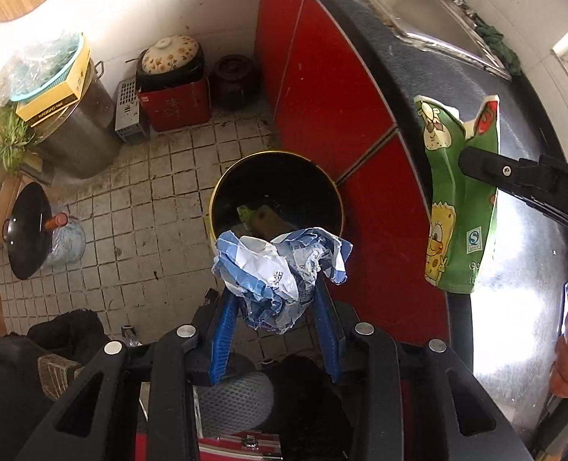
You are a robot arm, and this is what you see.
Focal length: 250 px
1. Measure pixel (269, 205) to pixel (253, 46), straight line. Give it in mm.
784 mm
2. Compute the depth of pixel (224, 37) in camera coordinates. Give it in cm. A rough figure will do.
77 cm
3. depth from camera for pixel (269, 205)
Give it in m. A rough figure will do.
0.61 m
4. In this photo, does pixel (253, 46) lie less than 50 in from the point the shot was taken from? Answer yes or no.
yes
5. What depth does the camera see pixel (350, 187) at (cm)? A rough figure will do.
44 cm
